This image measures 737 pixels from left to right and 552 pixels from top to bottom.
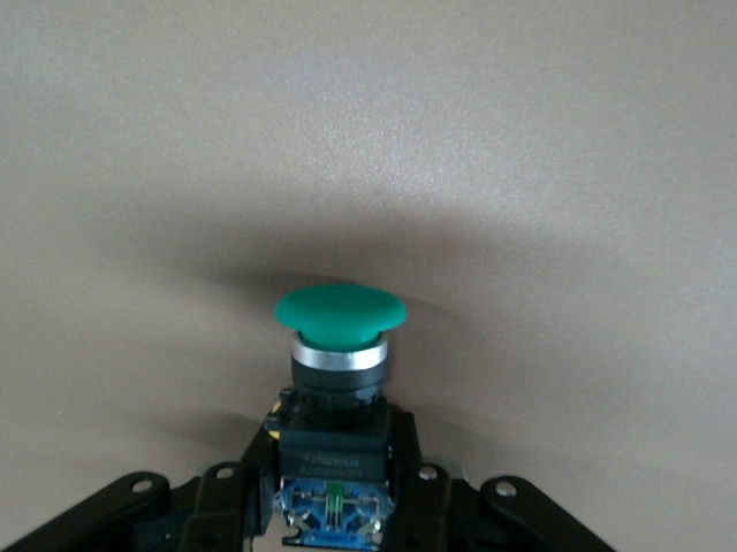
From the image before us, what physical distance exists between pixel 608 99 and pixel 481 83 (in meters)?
0.039

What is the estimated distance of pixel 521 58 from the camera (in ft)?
0.435

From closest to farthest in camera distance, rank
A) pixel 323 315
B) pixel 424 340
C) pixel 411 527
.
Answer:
pixel 411 527, pixel 323 315, pixel 424 340

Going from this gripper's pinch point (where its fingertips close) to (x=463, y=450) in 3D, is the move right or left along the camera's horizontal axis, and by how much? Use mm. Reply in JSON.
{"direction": "right", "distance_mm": 43}

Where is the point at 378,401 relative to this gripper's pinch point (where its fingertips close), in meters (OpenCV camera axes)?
(0.013, -0.020, -0.021)

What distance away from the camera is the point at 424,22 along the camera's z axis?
0.132 meters

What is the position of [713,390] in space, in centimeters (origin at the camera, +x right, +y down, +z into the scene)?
(11.4, 3.8, 14.7)

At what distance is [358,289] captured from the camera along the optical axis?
13.8 centimetres

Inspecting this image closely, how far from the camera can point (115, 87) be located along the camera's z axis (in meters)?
0.139

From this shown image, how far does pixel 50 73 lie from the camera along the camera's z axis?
0.139 m

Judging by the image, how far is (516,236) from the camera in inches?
5.56

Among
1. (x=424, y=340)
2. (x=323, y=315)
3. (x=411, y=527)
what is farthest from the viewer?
(x=424, y=340)

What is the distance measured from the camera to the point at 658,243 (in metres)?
0.140

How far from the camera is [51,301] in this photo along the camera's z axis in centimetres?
15.2

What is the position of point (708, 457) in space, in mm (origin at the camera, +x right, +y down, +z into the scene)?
(115, 61, 151)

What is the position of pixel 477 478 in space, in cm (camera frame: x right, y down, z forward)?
(3.8, 7.1, 15.7)

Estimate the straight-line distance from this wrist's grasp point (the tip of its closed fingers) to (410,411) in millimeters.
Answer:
30

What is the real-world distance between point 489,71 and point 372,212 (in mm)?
55

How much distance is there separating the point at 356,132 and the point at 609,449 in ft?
0.447

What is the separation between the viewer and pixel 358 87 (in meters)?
0.136

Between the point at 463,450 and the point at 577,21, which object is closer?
the point at 577,21

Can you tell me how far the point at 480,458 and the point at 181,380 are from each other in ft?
0.354

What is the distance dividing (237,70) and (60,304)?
0.326 feet

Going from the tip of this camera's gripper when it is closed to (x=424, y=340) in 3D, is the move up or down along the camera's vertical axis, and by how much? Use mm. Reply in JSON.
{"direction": "up", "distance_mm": 39}

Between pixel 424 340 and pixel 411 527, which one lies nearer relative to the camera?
pixel 411 527

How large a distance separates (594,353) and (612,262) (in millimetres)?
31
